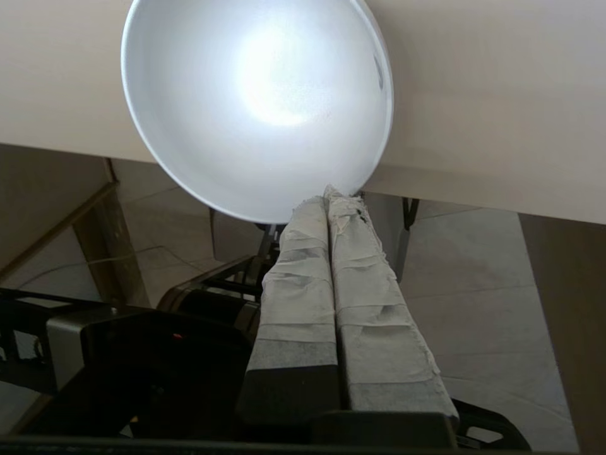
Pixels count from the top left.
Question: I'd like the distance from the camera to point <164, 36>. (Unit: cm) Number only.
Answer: 17.3

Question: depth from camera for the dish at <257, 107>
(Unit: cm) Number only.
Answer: 20.9

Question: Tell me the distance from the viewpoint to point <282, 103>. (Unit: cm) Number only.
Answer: 20.7

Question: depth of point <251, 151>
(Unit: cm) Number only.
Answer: 21.1

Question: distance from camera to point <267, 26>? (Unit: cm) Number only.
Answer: 18.7

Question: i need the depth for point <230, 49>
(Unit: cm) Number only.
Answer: 19.2

